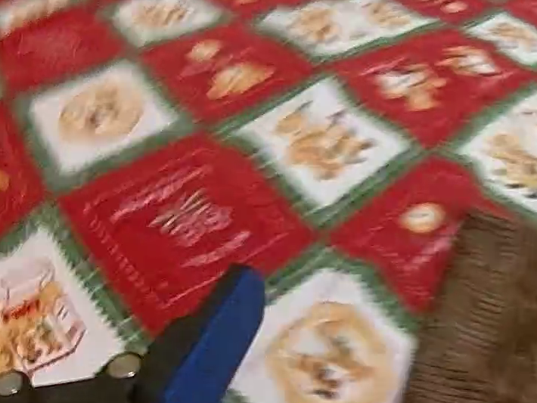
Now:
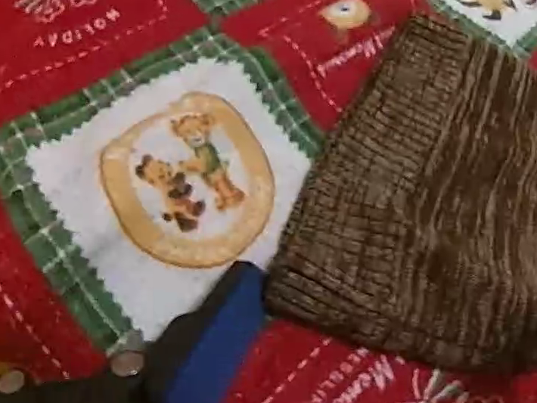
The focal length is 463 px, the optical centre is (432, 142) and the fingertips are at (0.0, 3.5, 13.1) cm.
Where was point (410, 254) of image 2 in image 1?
[490, 402]
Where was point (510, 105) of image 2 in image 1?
out of view
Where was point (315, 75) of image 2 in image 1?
[406, 274]
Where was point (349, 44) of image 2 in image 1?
[426, 244]
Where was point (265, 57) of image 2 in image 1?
[369, 265]
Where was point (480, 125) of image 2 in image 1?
[533, 297]
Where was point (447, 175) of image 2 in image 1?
[512, 340]
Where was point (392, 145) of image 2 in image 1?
[471, 323]
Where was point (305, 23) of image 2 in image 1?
[393, 230]
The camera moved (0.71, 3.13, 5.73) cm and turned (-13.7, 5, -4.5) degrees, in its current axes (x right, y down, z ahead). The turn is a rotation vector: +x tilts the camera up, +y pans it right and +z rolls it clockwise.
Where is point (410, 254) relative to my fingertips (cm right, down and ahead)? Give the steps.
In image 1: (490, 402)
Lens distortion: too large to triangulate
Depth ≈ 12.3 cm
Right of the camera = (x − centre x) × depth / focal length = (410 − 432) × 12.3 / 463 = -0.6 cm
Down from the camera = (y − centre y) × depth / focal length = (254 − 142) × 12.3 / 463 = 3.0 cm
Offset = (right, down, depth) − fingertips = (-0.6, 3.0, 12.3) − (0.0, 3.5, 13.1) = (-0.6, -0.5, -0.8) cm
Would closing now pinch that exact spot? yes
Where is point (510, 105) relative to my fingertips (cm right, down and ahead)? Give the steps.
In image 1: out of view, so can't triangulate
Depth ≈ 17.7 cm
Right of the camera = (x − centre x) × depth / focal length = (510 − 432) × 17.7 / 463 = 3.0 cm
Down from the camera = (y − centre y) × depth / focal length = (105 − 142) × 17.7 / 463 = -1.4 cm
Offset = (right, down, depth) − fingertips = (3.0, -1.4, 17.7) − (0.0, 3.5, 13.1) = (3.0, -4.9, 4.6) cm
Would closing now pinch that exact spot? no
